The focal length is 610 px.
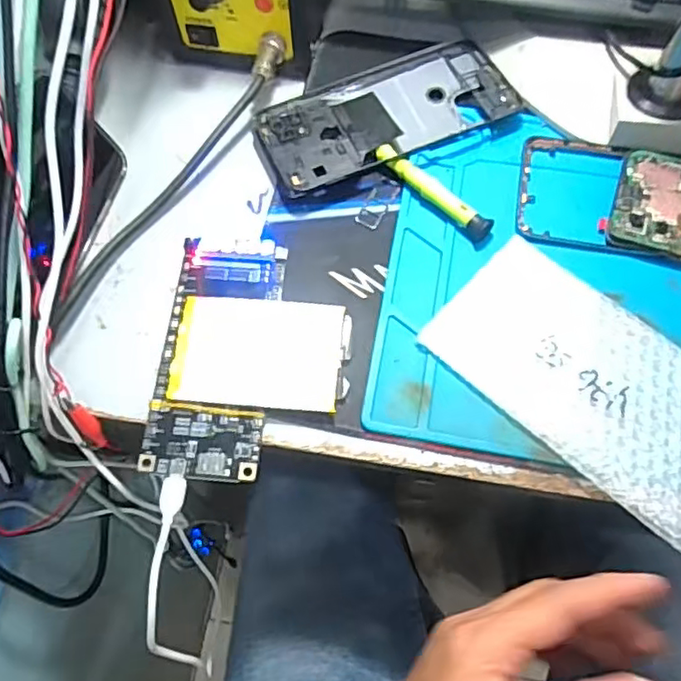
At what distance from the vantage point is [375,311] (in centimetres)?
35.4

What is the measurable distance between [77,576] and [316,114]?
41.8 centimetres

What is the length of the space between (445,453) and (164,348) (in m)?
0.164

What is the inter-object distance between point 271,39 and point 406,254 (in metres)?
0.175

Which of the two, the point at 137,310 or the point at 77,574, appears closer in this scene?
the point at 137,310

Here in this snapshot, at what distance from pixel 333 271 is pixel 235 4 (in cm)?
18.8

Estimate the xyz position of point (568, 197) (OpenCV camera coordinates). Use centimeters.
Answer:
(14.0, -8.8, 37.8)

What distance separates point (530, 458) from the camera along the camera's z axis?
31.8 cm

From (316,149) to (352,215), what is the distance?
0.049 metres

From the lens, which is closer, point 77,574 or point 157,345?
point 157,345

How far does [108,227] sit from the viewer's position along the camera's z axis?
1.270 feet

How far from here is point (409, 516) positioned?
96.3cm

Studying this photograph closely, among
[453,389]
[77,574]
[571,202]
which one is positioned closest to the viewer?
[453,389]

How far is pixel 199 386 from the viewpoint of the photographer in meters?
0.332

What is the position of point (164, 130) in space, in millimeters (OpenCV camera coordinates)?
(-119, -142, 418)

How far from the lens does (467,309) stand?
35.0 centimetres

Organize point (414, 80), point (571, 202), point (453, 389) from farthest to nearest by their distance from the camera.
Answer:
point (414, 80) > point (571, 202) > point (453, 389)

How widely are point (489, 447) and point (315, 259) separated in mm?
148

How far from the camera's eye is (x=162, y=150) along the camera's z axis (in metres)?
0.410

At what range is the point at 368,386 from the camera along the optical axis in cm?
33.5

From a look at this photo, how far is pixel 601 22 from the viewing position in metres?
0.389

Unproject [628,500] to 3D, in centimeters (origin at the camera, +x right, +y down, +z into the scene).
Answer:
(14.1, 7.8, 30.1)

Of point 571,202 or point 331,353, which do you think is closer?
point 331,353
